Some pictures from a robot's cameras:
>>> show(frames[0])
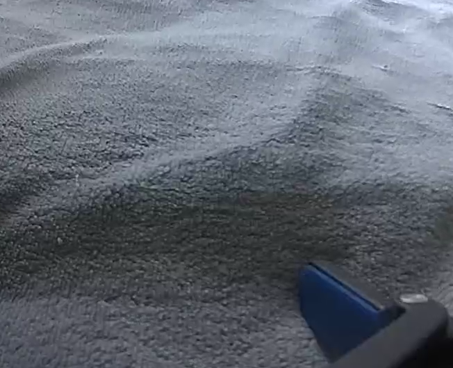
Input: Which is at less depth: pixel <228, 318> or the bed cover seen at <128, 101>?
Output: Pixel <228, 318>.
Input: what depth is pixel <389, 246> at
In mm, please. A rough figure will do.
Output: Approx. 169 millimetres.
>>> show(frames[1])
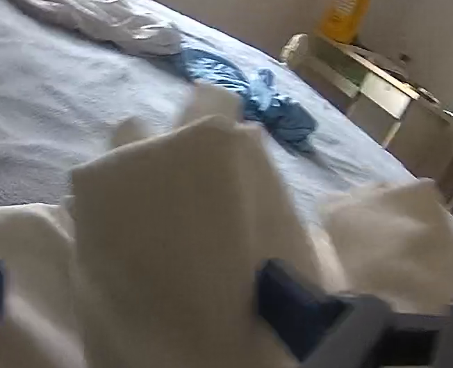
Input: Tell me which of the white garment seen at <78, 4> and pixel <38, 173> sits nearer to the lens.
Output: Pixel <38, 173>.
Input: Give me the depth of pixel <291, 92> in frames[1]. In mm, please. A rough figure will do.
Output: Approx. 1282 millimetres.
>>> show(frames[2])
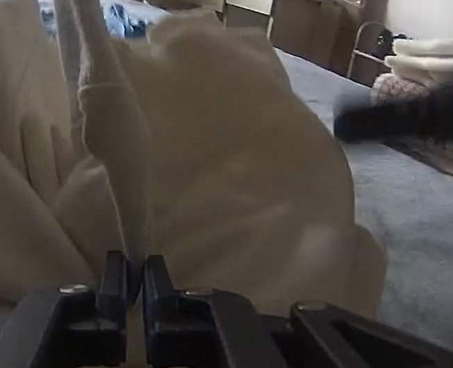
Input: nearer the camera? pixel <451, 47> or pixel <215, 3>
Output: Pixel <451, 47>.
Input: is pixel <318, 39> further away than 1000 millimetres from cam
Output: Yes.
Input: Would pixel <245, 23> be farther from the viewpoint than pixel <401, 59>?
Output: Yes.
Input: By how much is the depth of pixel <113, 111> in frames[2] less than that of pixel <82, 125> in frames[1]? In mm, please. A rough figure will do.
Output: 333 millimetres.
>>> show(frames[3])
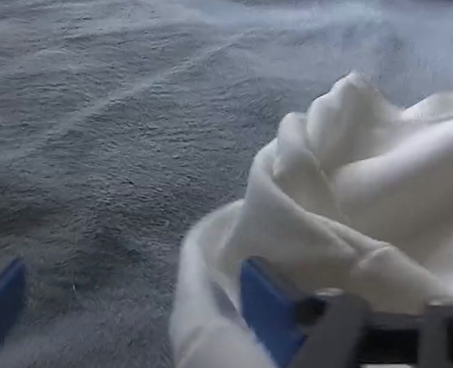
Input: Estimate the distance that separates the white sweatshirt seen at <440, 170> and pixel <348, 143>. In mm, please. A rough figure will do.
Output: Approx. 50 millimetres.
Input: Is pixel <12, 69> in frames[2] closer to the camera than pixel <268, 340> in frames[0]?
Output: No.
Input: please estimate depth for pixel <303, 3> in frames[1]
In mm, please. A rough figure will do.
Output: Approx. 2455 millimetres.
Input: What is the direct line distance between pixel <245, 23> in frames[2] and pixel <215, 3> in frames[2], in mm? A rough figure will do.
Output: Approx. 205 millimetres.
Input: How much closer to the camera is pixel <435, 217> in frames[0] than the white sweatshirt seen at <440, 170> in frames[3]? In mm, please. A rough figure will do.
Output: 47 millimetres.
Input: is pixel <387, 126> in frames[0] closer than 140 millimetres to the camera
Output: No.
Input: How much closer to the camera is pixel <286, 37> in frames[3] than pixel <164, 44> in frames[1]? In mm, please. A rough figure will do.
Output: 458 millimetres.
